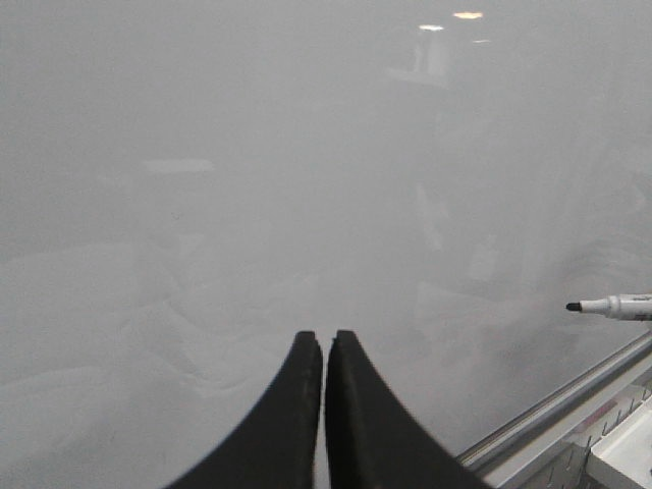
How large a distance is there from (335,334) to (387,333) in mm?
37

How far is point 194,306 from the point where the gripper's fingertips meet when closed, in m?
0.085

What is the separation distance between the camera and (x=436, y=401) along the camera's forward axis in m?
0.309

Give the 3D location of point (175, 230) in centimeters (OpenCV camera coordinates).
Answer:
(-5.2, 0.2, 17.4)

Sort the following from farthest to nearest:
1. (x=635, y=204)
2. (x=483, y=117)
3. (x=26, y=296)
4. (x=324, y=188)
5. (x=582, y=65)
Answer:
(x=635, y=204)
(x=582, y=65)
(x=483, y=117)
(x=324, y=188)
(x=26, y=296)

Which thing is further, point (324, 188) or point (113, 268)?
point (324, 188)

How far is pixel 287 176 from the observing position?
0.196 m

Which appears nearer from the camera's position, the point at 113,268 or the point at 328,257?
the point at 113,268

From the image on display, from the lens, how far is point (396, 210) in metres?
0.239

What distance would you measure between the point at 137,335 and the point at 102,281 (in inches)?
0.96

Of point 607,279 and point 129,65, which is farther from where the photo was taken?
point 607,279

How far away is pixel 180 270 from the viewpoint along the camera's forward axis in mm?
179

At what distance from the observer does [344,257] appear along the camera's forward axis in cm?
22.6

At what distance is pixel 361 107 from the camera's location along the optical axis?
0.211 meters

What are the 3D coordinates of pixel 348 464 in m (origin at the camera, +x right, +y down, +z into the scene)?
(0.003, 0.032, 0.067)

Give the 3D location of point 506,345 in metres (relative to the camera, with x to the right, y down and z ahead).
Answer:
(0.123, 0.083, 0.346)

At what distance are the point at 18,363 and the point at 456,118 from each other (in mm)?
208

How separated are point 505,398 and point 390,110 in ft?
0.825

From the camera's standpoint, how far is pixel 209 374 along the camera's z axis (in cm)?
19.8

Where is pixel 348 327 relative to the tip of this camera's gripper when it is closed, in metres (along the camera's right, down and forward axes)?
(0.011, 0.017, 0.124)

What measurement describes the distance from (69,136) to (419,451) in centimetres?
13.0

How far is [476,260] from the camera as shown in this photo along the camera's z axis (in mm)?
293

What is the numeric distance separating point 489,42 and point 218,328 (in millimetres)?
189

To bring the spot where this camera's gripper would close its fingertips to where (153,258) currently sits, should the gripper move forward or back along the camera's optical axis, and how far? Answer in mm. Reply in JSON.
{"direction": "forward", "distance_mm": 55}

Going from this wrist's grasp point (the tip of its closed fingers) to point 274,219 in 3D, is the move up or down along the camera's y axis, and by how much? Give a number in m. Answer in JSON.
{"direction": "up", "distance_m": 0.035}

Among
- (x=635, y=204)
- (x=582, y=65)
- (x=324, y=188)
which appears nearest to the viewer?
(x=324, y=188)

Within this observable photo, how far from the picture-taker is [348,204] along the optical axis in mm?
219
